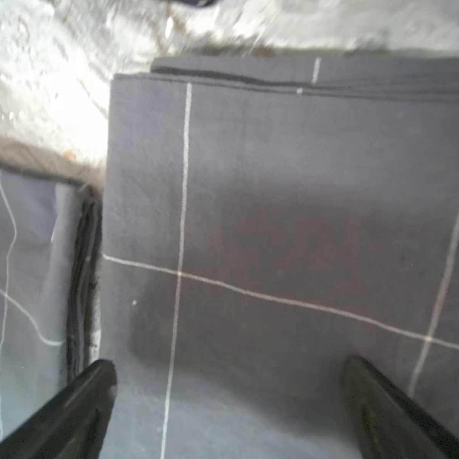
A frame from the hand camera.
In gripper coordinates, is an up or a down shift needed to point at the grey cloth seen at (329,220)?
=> In the end effector's frame, pointing straight at the grey cloth seen at (329,220) requires the gripper to move up.
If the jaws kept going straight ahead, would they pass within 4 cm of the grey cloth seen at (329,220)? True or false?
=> False.
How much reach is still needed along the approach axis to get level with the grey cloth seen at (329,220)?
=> Measured along the approach axis, the fingertips are short of the grey cloth seen at (329,220) by 17 mm.
